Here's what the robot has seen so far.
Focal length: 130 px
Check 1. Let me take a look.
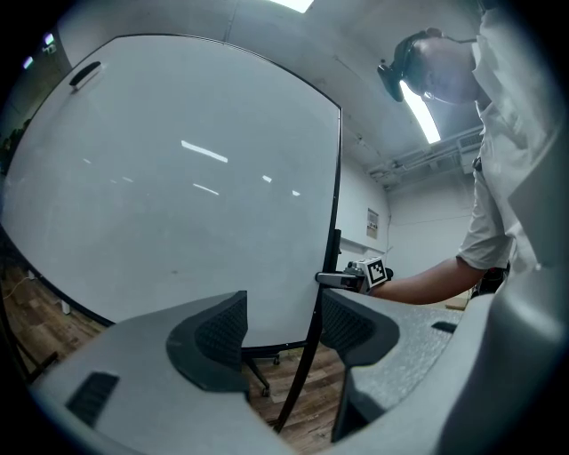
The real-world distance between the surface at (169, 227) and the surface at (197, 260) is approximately 62 millimeters.
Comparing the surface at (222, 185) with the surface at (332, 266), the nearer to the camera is the surface at (222, 185).
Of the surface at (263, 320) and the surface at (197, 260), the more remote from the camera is the surface at (263, 320).
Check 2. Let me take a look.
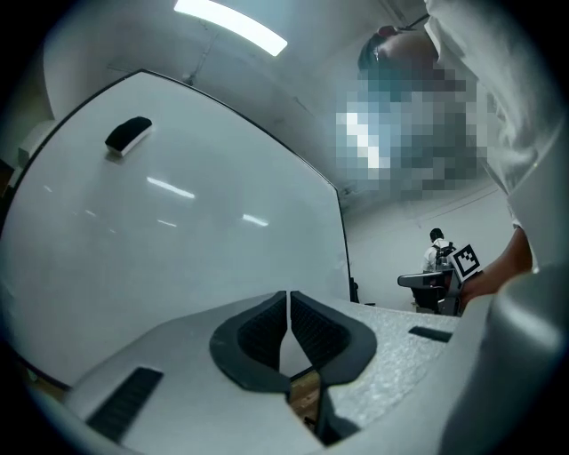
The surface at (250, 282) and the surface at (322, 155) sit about 2786 millimeters from each other.
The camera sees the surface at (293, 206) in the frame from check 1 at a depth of 305 millimeters.
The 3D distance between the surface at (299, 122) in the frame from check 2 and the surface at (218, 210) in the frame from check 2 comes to 2340 millimeters.
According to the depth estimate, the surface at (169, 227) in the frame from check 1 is 155 millimeters from the camera.
